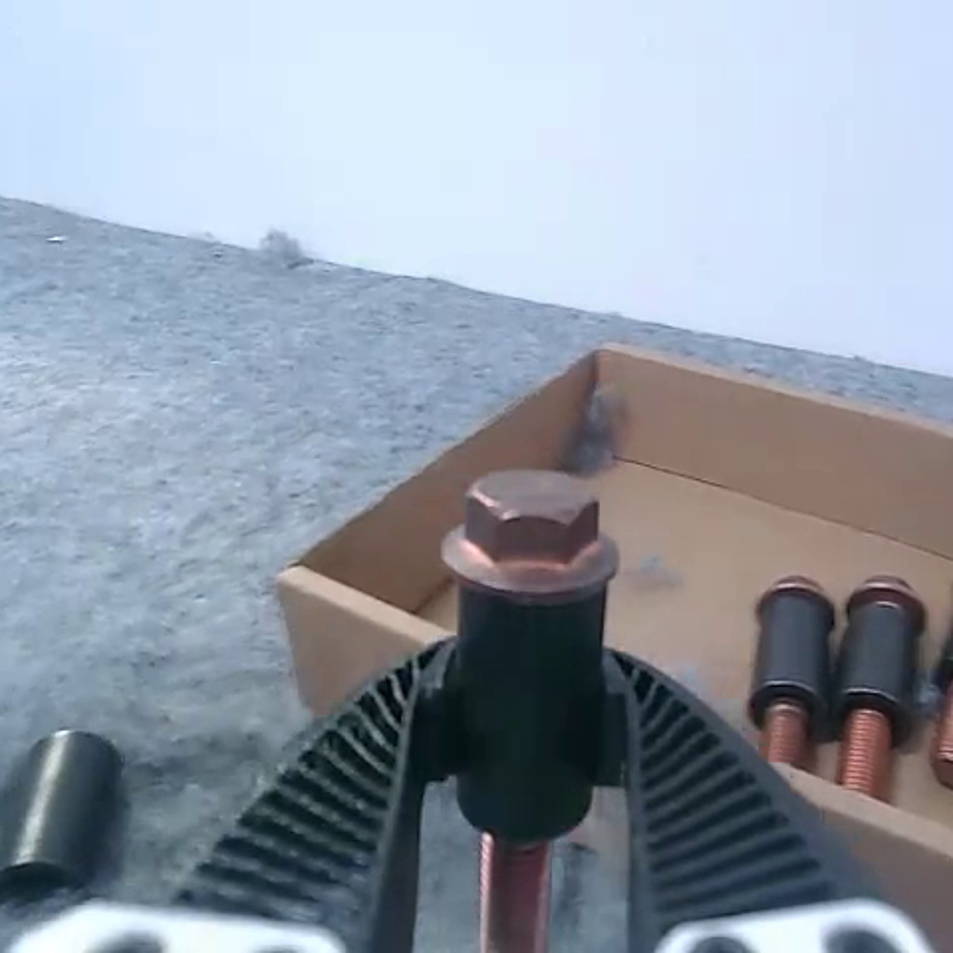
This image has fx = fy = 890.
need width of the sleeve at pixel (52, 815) About 0.8 in.
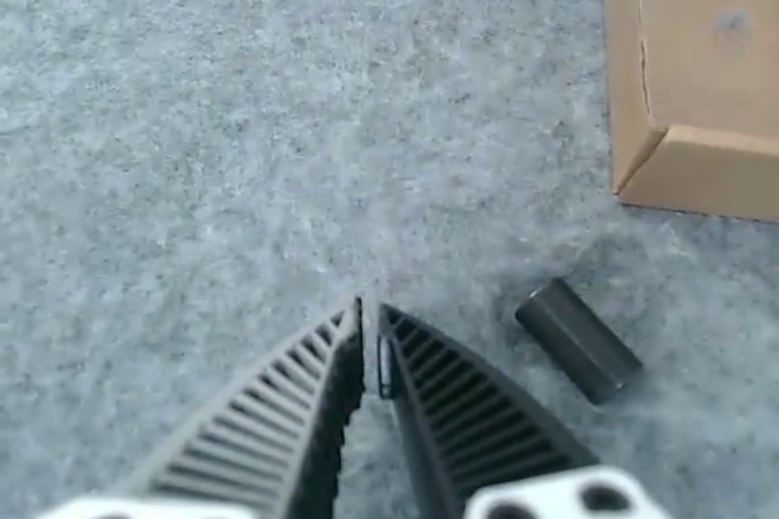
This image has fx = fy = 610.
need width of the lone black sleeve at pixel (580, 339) About 0.7 in.
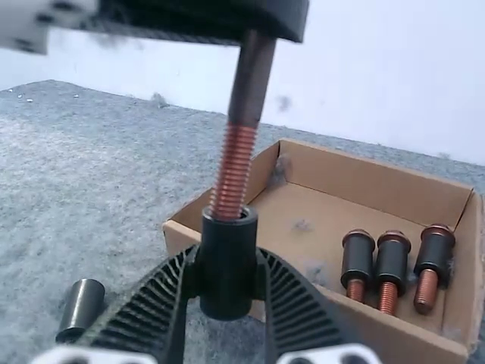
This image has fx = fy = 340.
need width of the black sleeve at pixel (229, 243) About 0.8 in.
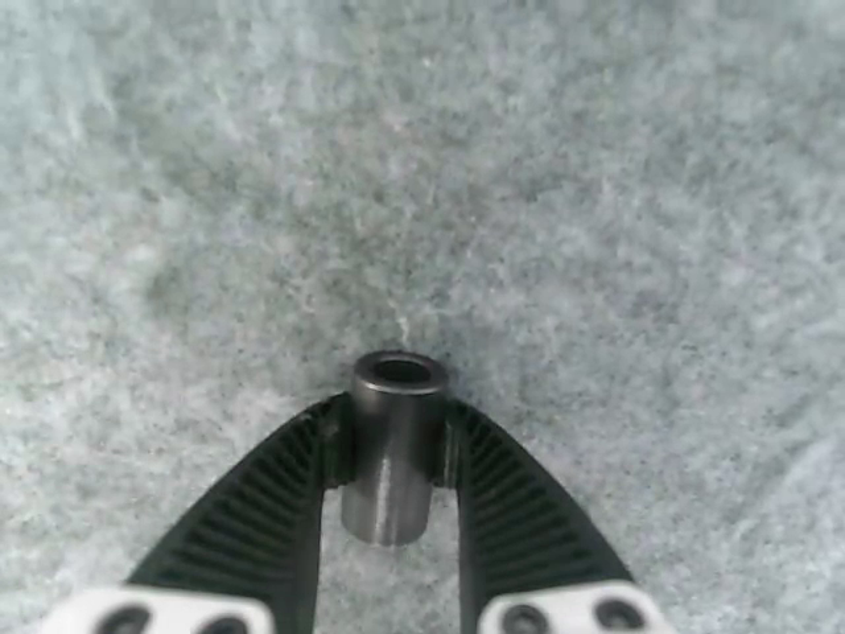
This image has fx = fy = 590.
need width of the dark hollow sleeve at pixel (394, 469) About 0.7 in.
